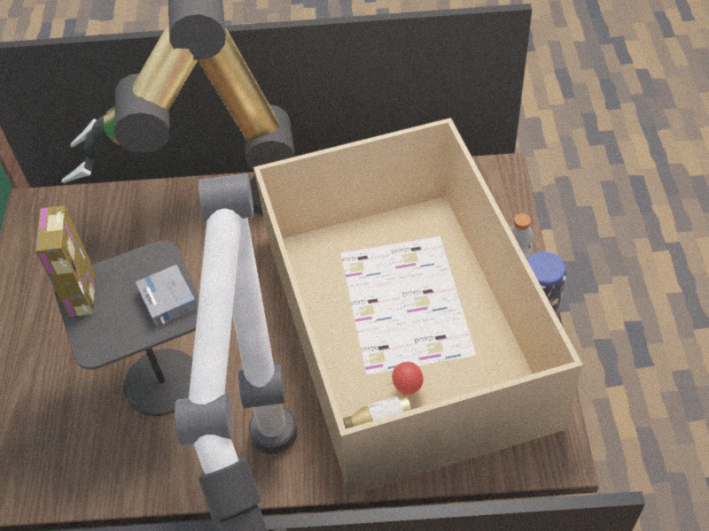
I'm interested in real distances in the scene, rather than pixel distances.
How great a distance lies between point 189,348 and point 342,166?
464mm

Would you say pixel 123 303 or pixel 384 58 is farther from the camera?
pixel 384 58

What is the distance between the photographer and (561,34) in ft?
11.68

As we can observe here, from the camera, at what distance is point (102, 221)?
6.574 ft

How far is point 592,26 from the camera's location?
357.5 centimetres

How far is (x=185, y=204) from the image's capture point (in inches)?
79.58

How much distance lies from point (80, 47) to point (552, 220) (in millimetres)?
1640

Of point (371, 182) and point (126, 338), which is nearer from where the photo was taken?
point (126, 338)

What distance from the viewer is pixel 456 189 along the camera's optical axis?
188.9 cm

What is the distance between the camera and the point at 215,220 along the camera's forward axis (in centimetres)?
130.8

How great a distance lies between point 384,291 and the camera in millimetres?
1847

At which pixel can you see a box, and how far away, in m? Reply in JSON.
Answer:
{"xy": [66, 260], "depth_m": 1.411}

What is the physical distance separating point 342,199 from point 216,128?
410 mm

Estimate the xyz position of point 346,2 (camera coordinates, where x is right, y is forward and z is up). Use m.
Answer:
(-0.034, 3.750, 1.067)

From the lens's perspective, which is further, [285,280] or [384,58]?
[384,58]

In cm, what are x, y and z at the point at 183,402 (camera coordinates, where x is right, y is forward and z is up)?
(-23.5, 127.6, -18.9)

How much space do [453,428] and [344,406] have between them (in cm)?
25.6

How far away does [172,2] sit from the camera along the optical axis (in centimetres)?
161.4
